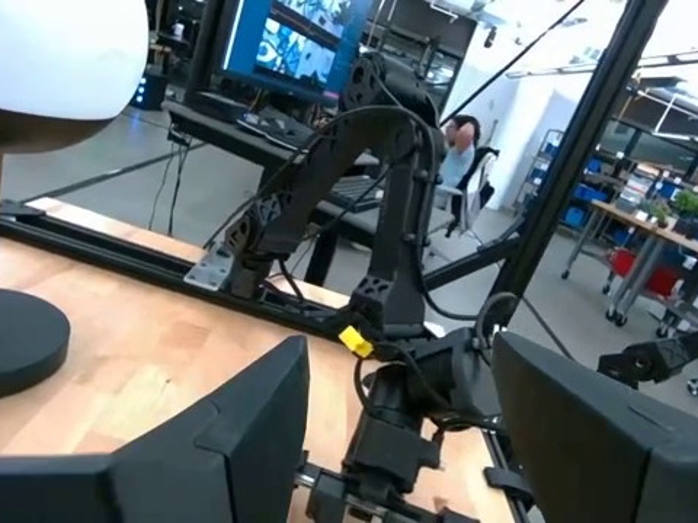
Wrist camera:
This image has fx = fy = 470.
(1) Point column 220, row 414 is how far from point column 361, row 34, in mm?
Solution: I get 1846 millimeters.
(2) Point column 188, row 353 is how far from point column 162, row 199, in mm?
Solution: I get 3125 millimeters.
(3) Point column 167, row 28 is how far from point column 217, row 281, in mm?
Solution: I get 5489 millimeters.
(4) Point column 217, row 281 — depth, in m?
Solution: I'd say 0.692 meters.
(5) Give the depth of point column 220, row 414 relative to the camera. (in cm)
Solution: About 6.8 centimeters from the camera.
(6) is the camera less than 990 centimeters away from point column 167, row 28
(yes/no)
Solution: Yes
